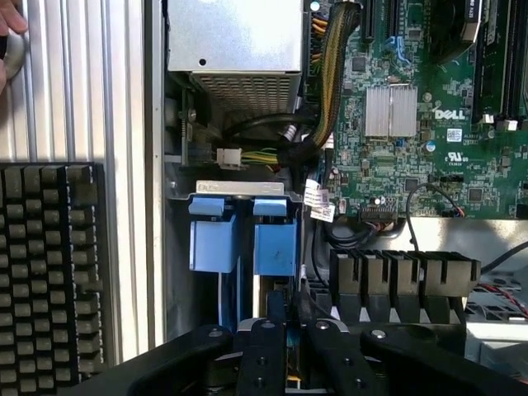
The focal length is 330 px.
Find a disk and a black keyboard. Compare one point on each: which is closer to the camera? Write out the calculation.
Disk: pixel (274, 247), depth ≈ 16.6 cm
Black keyboard: pixel (49, 272), depth ≈ 30.3 cm
Compare the depths: 16.6 < 30.3
Closer to the camera: disk
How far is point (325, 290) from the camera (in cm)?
24.4
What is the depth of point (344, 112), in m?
0.294
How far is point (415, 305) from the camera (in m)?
0.227
